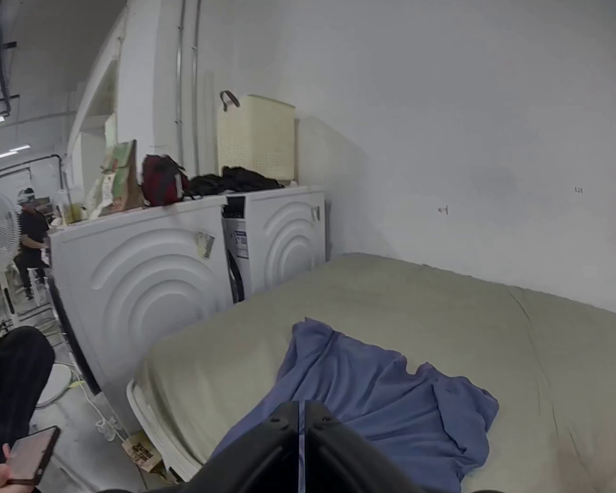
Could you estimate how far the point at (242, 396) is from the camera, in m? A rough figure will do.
0.43m.

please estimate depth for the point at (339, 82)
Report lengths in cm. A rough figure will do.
133cm.

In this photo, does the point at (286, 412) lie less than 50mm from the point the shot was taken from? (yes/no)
No.

